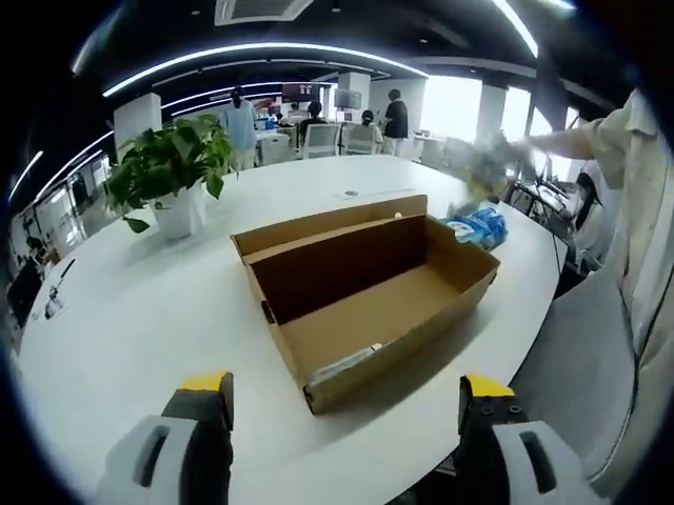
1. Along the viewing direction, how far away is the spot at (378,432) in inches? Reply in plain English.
Its depth is about 7.1 inches.
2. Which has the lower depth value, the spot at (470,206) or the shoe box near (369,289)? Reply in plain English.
The closer one is the shoe box near (369,289).
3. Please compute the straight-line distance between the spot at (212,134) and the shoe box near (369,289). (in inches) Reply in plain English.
The distance is about 21.4 inches.
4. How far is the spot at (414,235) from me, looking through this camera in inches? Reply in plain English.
Its depth is about 14.0 inches.
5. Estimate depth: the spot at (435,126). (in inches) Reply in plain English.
I'd estimate 155.5 inches.
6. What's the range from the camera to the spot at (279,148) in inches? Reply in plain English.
Its depth is about 102.6 inches.
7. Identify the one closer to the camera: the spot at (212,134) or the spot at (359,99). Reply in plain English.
The closer one is the spot at (212,134).
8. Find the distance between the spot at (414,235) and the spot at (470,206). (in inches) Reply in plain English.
About 10.8 inches apart.
